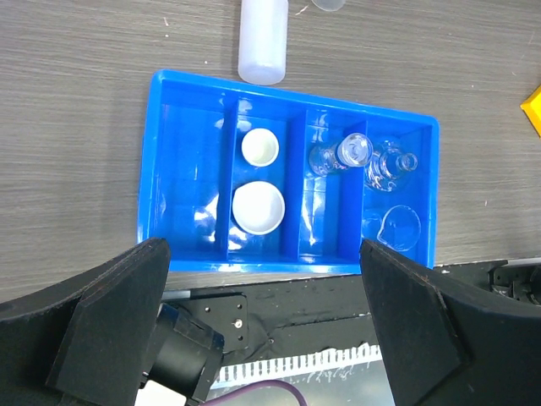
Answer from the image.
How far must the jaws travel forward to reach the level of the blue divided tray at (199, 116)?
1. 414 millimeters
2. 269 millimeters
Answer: 2
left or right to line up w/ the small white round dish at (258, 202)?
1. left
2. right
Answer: 1
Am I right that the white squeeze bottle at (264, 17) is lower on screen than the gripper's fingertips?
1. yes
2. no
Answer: 2
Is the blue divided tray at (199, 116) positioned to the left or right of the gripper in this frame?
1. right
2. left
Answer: 2
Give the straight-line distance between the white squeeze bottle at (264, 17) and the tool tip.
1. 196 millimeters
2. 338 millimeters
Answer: 2
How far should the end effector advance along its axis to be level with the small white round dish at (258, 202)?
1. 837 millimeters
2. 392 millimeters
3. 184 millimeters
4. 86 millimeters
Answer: 3
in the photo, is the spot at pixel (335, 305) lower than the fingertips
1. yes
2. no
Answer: 1
